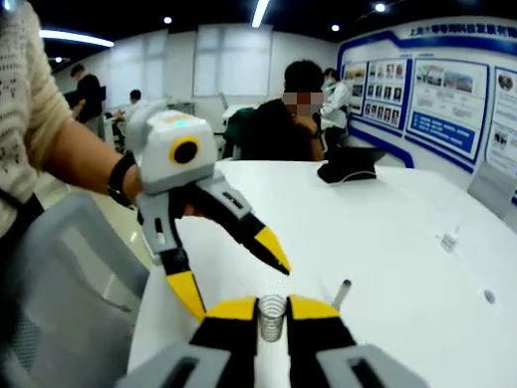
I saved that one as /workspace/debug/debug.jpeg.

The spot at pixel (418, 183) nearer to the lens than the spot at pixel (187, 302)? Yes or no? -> No.
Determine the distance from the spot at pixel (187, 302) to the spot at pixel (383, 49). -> Around 381.8 centimeters, point to point.
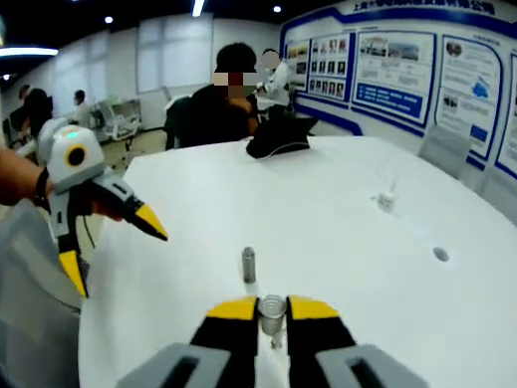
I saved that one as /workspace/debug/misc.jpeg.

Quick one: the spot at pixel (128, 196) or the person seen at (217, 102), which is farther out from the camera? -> That's the person seen at (217, 102).
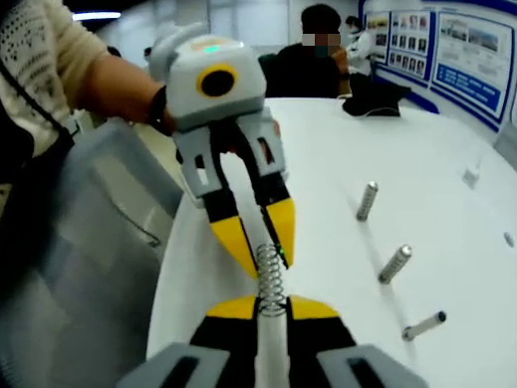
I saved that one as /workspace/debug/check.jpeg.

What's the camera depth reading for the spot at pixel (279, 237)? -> It's 14.1 centimeters away.
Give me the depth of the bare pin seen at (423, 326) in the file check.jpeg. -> I'd say 11.2 centimeters.
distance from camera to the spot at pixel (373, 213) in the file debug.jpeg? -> The camera is 45.0 centimeters from the spot at pixel (373, 213) in the file debug.jpeg.
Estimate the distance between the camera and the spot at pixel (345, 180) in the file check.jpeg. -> 32.0 centimeters or so.
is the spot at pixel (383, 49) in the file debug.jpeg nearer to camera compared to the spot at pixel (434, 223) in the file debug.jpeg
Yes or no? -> No.
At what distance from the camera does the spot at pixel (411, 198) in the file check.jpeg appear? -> Around 27.7 centimeters.
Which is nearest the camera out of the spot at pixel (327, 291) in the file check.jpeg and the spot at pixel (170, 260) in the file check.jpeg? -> The spot at pixel (327, 291) in the file check.jpeg is the nearer one.
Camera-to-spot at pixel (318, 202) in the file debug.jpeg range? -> 48.7 centimeters or so.
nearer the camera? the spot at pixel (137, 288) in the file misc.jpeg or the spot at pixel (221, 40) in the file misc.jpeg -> The spot at pixel (137, 288) in the file misc.jpeg is closest.
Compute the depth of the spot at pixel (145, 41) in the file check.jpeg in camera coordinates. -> Close to 320.6 centimeters.
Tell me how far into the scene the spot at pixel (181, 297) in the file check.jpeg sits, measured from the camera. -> 19.0 centimeters or so.
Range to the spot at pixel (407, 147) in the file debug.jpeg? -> 224.9 centimeters from the camera.
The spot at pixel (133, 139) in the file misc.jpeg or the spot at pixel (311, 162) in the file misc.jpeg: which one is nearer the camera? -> The spot at pixel (311, 162) in the file misc.jpeg.
